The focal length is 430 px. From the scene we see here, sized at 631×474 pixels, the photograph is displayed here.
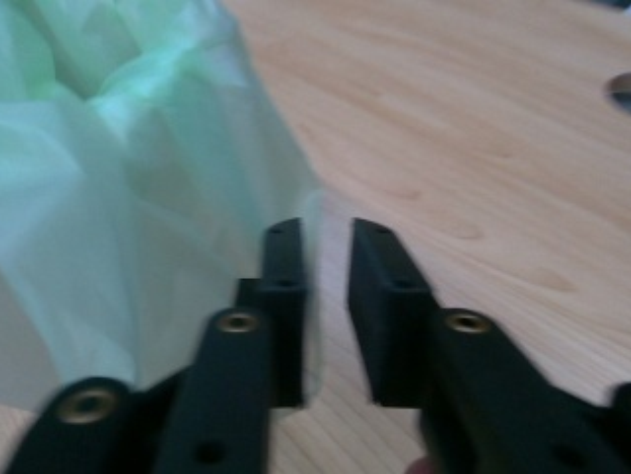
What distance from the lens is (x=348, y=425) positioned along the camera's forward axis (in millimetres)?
194

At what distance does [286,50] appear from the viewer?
0.35 meters

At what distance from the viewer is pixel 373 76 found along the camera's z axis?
12.72 inches

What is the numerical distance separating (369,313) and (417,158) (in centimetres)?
20.7

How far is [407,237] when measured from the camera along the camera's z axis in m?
0.25

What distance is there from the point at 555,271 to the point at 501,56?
0.18 m

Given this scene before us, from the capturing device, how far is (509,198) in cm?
25.7

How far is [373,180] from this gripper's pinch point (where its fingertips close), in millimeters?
166

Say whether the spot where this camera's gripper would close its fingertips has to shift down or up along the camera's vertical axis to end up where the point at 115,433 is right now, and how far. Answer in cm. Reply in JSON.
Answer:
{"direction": "down", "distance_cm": 1.6}

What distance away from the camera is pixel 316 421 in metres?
0.20

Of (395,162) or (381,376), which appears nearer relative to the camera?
(381,376)

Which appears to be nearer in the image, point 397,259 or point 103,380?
point 103,380

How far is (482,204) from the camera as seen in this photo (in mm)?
256

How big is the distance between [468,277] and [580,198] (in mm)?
86

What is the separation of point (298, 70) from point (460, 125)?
12.9 cm

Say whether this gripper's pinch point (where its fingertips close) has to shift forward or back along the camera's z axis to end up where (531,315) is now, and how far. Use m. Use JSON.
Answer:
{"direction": "forward", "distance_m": 0.106}

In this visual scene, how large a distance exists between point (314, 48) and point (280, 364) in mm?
321

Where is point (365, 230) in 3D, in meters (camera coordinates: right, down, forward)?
(0.012, -0.002, 0.102)

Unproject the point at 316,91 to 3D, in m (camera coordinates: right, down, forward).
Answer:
(0.000, -0.107, 0.317)

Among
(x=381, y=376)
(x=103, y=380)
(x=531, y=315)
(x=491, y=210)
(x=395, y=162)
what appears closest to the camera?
(x=103, y=380)

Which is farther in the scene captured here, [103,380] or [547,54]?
[547,54]

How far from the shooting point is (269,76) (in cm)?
33.0

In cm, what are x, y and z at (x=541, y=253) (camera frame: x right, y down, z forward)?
(11.9, 0.9, 23.7)

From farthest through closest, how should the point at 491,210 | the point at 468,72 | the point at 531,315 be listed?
the point at 468,72, the point at 491,210, the point at 531,315

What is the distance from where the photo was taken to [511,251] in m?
0.24

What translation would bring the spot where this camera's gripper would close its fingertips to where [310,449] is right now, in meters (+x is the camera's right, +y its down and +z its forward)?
(-0.003, 0.085, 0.076)

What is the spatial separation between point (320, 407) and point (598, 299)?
5.81 inches
